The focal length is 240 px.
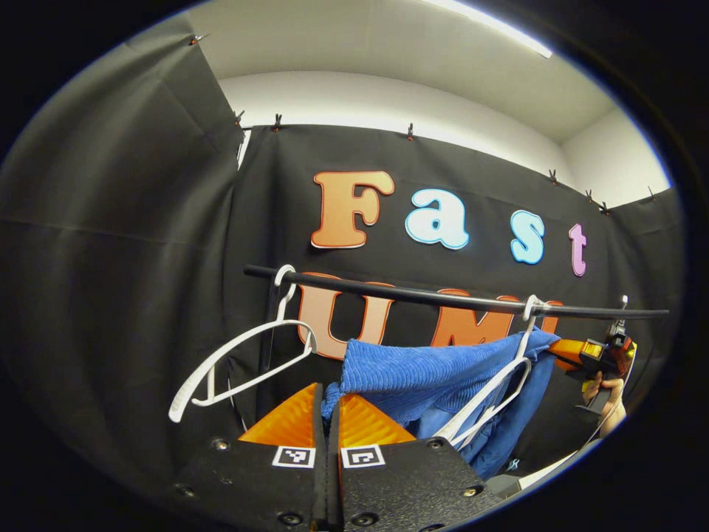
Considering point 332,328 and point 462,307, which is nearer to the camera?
point 462,307

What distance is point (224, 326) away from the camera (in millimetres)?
725

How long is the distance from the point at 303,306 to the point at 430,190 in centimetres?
61.8

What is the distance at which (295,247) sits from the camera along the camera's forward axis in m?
0.741

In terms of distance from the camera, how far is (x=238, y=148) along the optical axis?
77.6 cm

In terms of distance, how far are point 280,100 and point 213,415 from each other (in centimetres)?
157.4

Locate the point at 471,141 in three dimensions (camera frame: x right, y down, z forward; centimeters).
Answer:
(55.5, -64.2, 84.5)

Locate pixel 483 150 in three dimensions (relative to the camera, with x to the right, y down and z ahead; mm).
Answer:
(602, -590, 835)

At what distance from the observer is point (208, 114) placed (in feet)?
1.574

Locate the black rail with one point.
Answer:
(448,298)

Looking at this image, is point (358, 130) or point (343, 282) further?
point (358, 130)

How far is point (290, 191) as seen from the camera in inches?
29.96

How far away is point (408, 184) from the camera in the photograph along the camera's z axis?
76.9 centimetres

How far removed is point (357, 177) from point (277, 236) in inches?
14.16

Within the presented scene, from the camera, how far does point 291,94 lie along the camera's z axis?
0.854 metres

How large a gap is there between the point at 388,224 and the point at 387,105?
2.515 feet

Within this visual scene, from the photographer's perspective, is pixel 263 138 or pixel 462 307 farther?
pixel 263 138

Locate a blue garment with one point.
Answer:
(426, 373)

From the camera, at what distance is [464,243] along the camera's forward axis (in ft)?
2.404
